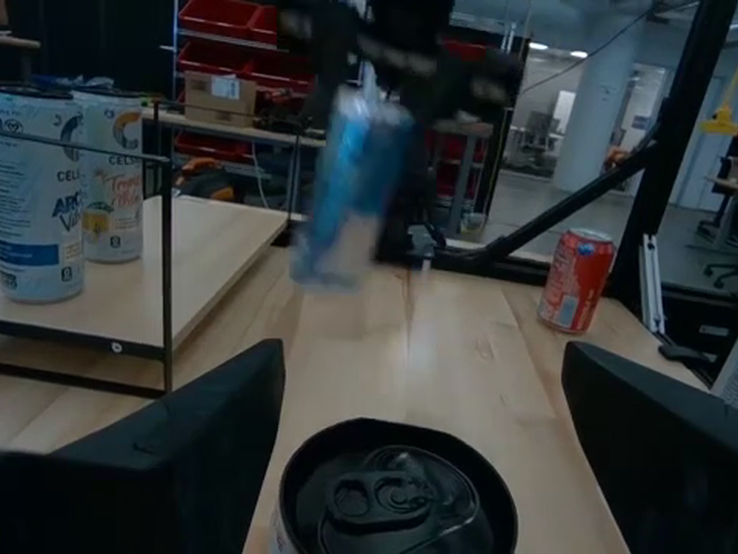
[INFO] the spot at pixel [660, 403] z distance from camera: 7.5 cm
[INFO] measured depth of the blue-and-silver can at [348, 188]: 32.2 cm
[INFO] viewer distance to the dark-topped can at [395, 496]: 11.2 cm
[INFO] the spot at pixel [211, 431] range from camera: 6.9 cm
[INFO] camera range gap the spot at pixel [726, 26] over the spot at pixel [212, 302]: 16.7 cm
